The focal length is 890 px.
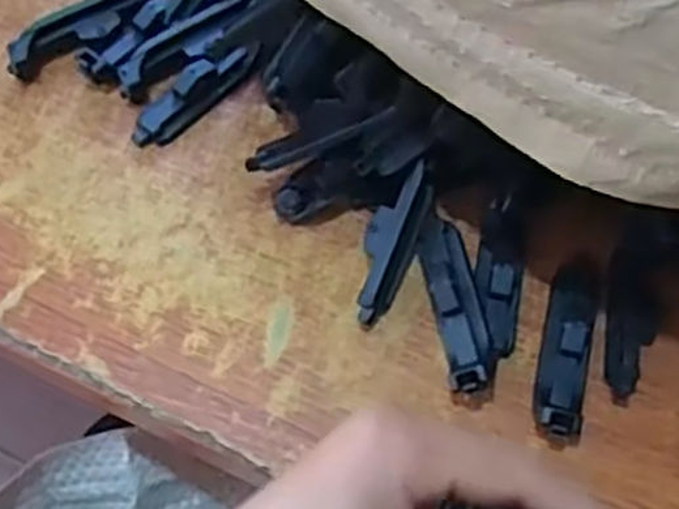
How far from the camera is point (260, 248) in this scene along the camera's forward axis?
36.1 centimetres

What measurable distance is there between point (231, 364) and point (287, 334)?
0.02 m

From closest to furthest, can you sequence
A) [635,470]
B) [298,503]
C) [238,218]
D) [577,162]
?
[298,503] → [577,162] → [635,470] → [238,218]

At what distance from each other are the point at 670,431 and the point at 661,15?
167 millimetres

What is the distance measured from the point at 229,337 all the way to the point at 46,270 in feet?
0.26

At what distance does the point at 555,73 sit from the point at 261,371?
6.05 inches

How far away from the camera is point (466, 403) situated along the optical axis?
0.34 metres

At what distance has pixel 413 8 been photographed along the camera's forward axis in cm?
28.6

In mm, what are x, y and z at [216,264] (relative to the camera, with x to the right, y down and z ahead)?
(-49, 4, 356)

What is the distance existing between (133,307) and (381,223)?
102 millimetres

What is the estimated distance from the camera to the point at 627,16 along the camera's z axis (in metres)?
0.24

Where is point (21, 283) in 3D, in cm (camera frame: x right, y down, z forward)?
(-12.5, 1.2, 34.9)

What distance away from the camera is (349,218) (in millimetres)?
369

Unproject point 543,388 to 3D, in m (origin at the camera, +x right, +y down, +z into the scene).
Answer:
(0.076, 0.050, 0.333)

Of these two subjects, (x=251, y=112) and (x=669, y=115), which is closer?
(x=669, y=115)

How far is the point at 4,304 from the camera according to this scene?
1.133 ft

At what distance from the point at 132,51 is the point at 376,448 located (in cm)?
22.6

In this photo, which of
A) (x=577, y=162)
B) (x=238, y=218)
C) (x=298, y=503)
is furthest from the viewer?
(x=238, y=218)

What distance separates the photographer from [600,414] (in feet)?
1.10

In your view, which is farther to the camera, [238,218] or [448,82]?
[238,218]

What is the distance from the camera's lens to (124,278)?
1.156ft

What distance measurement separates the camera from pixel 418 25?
11.42 inches

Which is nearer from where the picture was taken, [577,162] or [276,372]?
[577,162]
